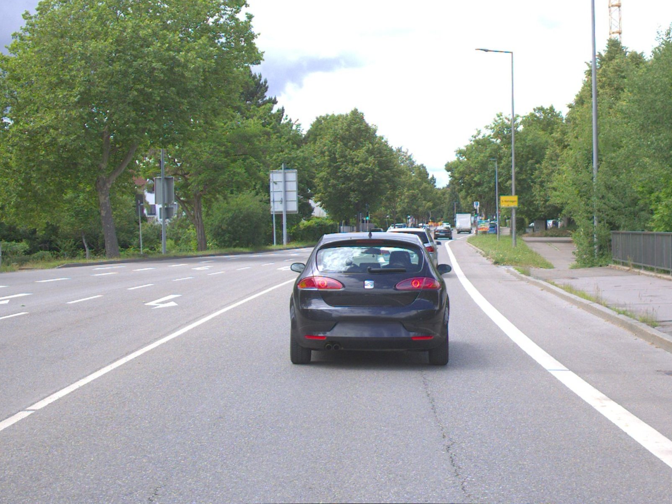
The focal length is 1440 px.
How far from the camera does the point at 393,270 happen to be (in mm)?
15560

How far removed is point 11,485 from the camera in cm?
845

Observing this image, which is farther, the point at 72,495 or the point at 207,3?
the point at 207,3

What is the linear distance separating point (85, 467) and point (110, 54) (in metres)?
54.5

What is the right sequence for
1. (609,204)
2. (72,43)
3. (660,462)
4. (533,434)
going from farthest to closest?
(72,43) > (609,204) > (533,434) > (660,462)

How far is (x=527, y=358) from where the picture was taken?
16637 mm

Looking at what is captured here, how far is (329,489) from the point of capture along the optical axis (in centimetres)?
832

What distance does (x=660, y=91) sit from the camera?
41.7 meters

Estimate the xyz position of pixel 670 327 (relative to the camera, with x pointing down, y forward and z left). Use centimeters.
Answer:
(101, 1931, -450)

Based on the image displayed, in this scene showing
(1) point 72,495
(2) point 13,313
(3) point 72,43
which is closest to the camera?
(1) point 72,495

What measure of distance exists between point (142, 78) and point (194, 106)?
272 centimetres

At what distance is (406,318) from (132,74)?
165 ft

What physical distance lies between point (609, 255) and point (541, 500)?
38.0 m

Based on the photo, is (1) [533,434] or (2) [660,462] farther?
(1) [533,434]

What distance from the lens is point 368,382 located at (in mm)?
13893

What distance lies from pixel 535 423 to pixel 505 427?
0.43 metres

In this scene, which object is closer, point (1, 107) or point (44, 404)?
point (44, 404)

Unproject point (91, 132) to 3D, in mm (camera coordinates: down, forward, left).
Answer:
(-5118, 62024, 10508)

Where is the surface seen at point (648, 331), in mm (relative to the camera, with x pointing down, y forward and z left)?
(1081, 19742, -4306)

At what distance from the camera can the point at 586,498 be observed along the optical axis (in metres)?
8.03

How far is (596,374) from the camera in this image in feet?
49.3

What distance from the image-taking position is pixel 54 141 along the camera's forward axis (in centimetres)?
6429

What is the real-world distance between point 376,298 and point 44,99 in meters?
54.6
